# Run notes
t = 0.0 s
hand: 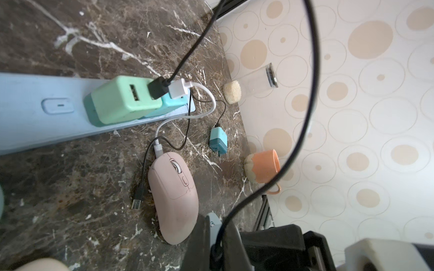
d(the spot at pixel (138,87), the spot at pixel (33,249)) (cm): 12.6
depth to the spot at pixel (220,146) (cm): 36.1
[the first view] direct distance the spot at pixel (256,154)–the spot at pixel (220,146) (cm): 20.3
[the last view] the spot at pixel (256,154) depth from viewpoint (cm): 52.5
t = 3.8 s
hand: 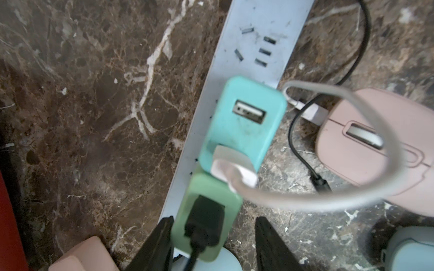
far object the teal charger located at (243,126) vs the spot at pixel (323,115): spot at pixel (323,115)
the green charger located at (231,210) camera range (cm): 7.3
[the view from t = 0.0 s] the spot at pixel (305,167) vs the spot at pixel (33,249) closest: spot at pixel (33,249)
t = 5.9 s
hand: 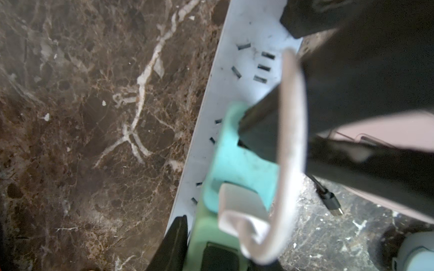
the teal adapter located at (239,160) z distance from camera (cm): 5.8
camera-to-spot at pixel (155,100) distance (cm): 13.3
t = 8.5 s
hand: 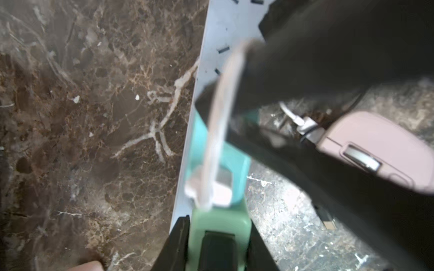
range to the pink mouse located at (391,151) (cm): 10.5
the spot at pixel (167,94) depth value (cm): 13.9
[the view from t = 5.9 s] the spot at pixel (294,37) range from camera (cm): 8.9
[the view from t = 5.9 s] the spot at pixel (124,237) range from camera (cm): 16.3
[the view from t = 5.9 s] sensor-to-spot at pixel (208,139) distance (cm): 10.6
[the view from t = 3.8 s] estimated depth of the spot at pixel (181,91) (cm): 14.2
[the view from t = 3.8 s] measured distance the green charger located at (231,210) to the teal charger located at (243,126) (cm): 3.4
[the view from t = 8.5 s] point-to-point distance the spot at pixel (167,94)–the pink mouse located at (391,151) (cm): 15.8
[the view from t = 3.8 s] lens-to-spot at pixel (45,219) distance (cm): 19.5
